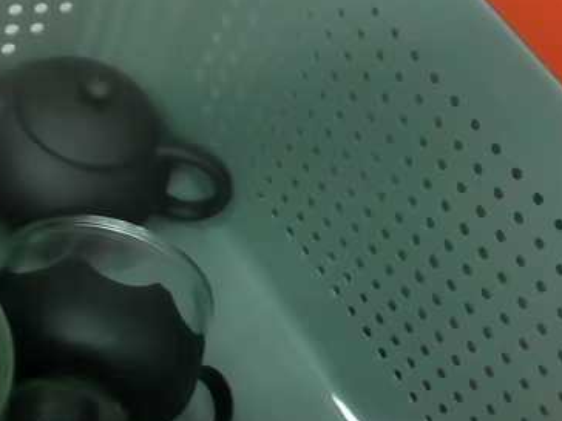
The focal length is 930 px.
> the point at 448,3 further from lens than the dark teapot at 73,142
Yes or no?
no
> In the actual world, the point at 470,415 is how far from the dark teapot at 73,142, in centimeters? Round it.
~17 centimeters
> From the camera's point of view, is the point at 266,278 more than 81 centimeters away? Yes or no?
no
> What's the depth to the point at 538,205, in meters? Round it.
~0.28 meters
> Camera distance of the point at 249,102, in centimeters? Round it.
~36 centimeters
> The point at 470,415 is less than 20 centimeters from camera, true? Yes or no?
no
